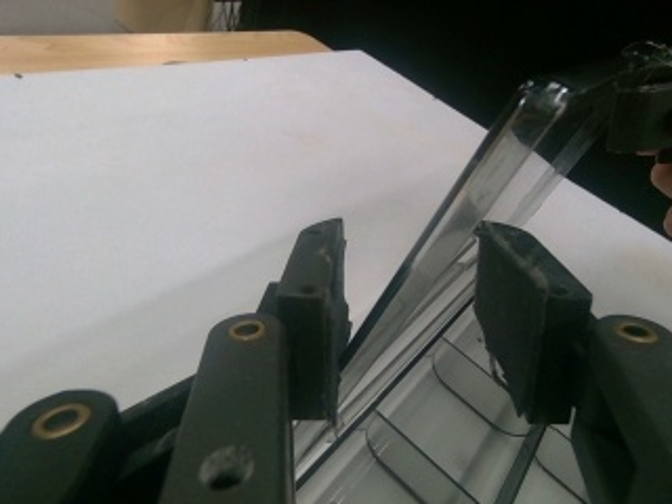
> I'd like to know the distance between point <116, 322> and point <313, 469>. I need it in m. Digits only.
0.108
> I want to know how far point <400, 381> is from point <108, 208>. I need it in m. Digits only.
0.183
> Could you figure out which of point <400, 381> and point <110, 177> is farther away?
point <110, 177>
> Depth to point <116, 322>, please. I need it in m. Digits only.
0.208
> Estimate depth: point <108, 208>. I need it in m. Digits only.
0.258
